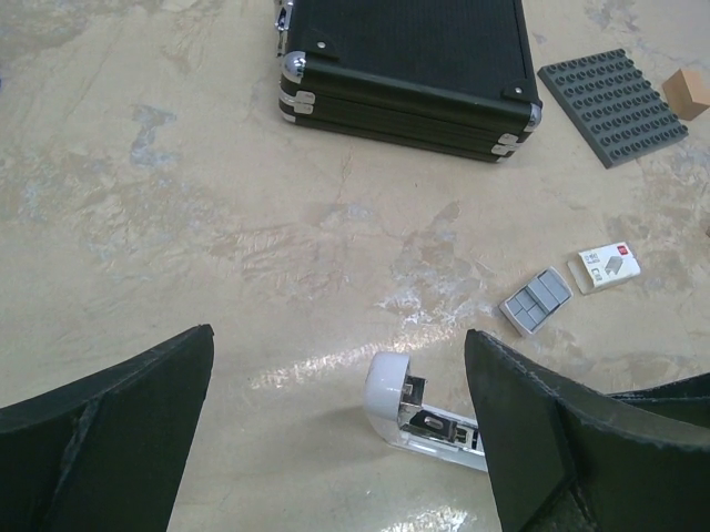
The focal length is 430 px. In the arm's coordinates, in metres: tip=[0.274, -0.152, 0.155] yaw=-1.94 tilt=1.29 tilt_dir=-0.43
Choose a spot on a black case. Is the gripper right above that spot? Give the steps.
Black case: pixel (429, 74)
Going straight down, the gripper lands at: (299, 402)
Error right in the picture ≈ 0.078 m
Error up in the picture ≈ 0.232 m
Picture right, in the arm's axes = (cos(yaw), sin(yaw)) = (cos(-1.94), sin(-1.94)) = (-0.361, -0.933)
Picture up, in the arm's axes = (-sin(yaw), cos(yaw)) = (0.933, -0.361)
Move = error right × picture right + error up × picture up = 0.078 × (-0.361, -0.933) + 0.232 × (0.933, -0.361) = (0.188, -0.157) m
New position = tip + move = (0.274, -0.152) + (0.188, -0.157) = (0.462, -0.309) m
Distance to move = √(0.188² + (-0.157)²) = 0.245 m
Lined up (within 0.02 m)? 0.245 ≥ 0.02, so no
